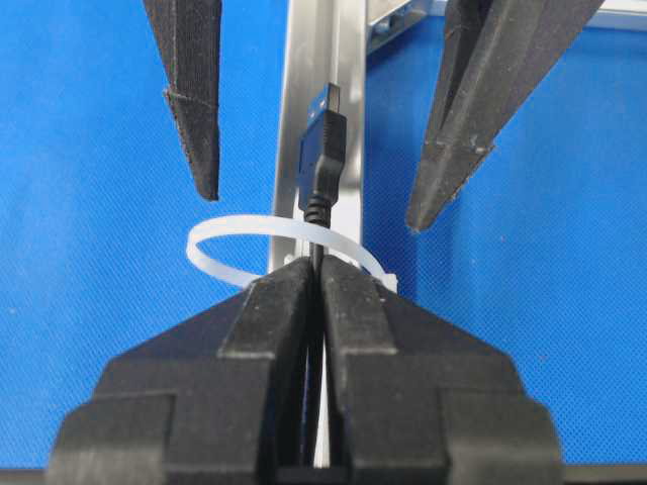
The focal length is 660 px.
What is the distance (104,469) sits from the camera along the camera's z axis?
0.064 meters

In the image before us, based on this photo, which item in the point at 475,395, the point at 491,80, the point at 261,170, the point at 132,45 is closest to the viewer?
the point at 475,395

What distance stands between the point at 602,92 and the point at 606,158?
0.032 metres

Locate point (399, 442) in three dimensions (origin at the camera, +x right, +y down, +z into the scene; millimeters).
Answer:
(8, 20, 69)

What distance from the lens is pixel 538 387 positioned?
22.1 centimetres

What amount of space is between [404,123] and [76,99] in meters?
0.129

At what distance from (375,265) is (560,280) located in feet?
0.310

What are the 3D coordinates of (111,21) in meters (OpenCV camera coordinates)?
(-0.086, -0.096, 0.273)

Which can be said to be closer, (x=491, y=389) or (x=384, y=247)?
(x=491, y=389)

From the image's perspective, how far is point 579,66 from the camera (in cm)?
27.7

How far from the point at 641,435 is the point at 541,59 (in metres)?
0.158

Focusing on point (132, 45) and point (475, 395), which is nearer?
point (475, 395)

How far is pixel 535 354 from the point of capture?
0.225 m

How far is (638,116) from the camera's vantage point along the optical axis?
0.268 meters

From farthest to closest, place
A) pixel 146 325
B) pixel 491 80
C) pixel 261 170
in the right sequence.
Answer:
pixel 261 170 > pixel 146 325 > pixel 491 80

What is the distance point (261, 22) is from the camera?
0.908 feet

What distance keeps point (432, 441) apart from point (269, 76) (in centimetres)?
21.9

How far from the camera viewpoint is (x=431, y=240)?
240mm

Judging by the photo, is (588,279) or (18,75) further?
(18,75)

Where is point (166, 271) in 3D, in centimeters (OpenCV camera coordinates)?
(-5.4, 0.7, 23.0)

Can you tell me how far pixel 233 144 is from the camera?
0.252m

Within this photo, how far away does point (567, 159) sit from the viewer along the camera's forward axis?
25.8 centimetres

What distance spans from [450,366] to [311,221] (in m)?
0.097
